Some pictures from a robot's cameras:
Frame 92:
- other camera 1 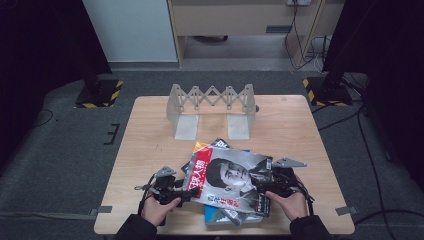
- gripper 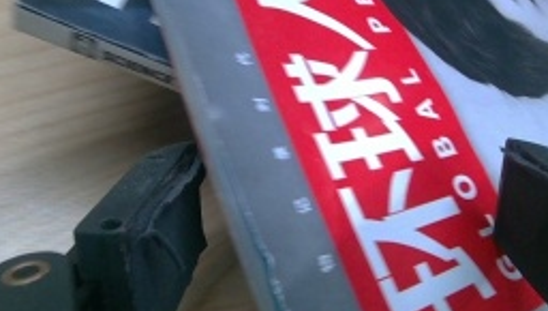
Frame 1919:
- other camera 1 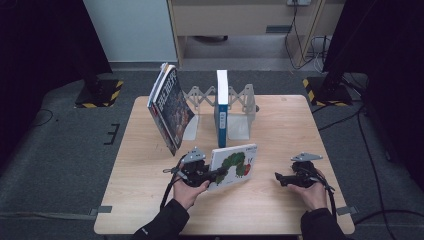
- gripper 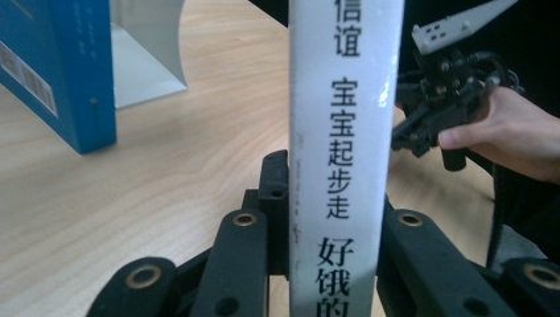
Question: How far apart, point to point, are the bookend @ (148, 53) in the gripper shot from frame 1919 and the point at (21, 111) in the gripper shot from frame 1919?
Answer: 140 mm

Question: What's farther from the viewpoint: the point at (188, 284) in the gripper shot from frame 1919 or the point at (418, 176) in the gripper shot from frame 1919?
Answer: the point at (418, 176) in the gripper shot from frame 1919

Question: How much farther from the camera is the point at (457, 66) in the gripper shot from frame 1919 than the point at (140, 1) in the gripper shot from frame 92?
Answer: 150 mm

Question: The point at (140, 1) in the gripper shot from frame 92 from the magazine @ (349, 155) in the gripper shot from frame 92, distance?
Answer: 58 mm

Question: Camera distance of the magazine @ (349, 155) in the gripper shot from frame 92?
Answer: 86 mm

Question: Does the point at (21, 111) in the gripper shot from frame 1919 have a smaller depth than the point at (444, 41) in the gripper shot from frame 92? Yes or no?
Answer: no

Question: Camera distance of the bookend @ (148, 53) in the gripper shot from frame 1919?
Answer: 320 mm

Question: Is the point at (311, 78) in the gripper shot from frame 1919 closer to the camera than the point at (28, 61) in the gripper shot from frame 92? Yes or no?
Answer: yes

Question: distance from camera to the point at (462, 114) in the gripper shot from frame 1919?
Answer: 264 mm

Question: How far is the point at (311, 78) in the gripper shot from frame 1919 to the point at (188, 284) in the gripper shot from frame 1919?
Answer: 53 mm

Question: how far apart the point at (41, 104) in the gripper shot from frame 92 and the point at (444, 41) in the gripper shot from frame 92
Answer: 118 mm

